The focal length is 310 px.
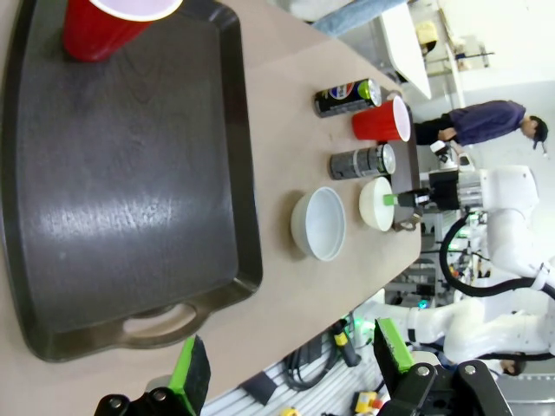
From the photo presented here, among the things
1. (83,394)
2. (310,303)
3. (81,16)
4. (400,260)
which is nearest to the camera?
(81,16)

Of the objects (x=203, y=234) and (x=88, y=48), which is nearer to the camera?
(x=88, y=48)

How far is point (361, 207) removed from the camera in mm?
628

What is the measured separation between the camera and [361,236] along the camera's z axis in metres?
0.639

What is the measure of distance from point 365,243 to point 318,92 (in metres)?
0.329

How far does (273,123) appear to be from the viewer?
0.450 metres

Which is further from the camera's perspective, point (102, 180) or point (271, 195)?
point (271, 195)

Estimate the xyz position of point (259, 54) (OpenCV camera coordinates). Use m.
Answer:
(-0.016, -0.239, 0.428)

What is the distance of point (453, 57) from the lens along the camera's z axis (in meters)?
2.100

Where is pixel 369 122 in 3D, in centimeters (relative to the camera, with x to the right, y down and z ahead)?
(19.1, -17.7, 56.7)

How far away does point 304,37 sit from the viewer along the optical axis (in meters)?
0.507

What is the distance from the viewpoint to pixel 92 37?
19.9 centimetres

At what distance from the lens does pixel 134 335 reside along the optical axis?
287 millimetres

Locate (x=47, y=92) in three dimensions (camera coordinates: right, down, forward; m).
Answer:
(-0.203, -0.111, 0.219)

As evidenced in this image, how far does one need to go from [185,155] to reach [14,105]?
19.6 cm

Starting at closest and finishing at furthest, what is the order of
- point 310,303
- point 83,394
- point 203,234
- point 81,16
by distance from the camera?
1. point 81,16
2. point 83,394
3. point 203,234
4. point 310,303

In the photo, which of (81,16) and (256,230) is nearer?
(81,16)

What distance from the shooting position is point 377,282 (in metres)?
0.697

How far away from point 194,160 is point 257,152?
10.5 cm

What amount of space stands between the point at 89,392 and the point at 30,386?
2.54 inches

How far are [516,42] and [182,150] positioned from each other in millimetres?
3090

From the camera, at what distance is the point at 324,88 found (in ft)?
1.796

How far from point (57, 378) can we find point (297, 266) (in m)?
0.373
